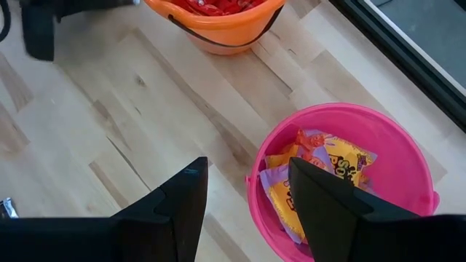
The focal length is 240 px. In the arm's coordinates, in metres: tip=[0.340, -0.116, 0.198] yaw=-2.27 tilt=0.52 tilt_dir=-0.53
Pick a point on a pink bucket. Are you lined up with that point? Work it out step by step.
Pink bucket: at (398, 173)
Where the gripper would land: (254, 168)
Error right in the picture ≈ 0.132 m
Error up in the picture ≈ -0.004 m
Picture right, in the arm's axes = (cos(yaw), sin(yaw)) = (cos(-2.27), sin(-2.27)) = (-0.644, -0.765)
Picture up, in the arm's axes = (-sin(yaw), cos(yaw)) = (0.765, -0.644)
Move = error right × picture right + error up × picture up = 0.132 × (-0.644, -0.765) + (-0.004) × (0.765, -0.644) = (-0.088, -0.098) m
Target = tip + move = (0.340, -0.116) + (-0.088, -0.098) = (0.252, -0.214) m
Length of the move = √((-0.088)² + (-0.098)²) = 0.132 m
Lined up (within 0.02 m)? 0.132 ≥ 0.02, so no
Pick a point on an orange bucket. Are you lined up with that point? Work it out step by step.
Orange bucket: at (223, 35)
Where the gripper would land: (254, 168)
Error right in the picture ≈ -0.027 m
Error up in the picture ≈ 0.117 m
Picture right, in the arm's axes = (cos(yaw), sin(yaw)) = (cos(-2.27), sin(-2.27)) = (-0.644, -0.765)
Picture up, in the arm's axes = (-sin(yaw), cos(yaw)) = (0.765, -0.644)
Move = error right × picture right + error up × picture up = -0.027 × (-0.644, -0.765) + 0.117 × (0.765, -0.644) = (0.107, -0.055) m
Target = tip + move = (0.340, -0.116) + (0.107, -0.055) = (0.447, -0.171) m
Length of the move = √(0.107² + (-0.055)²) = 0.120 m
Lined up (within 0.02 m)? 0.120 ≥ 0.02, so no
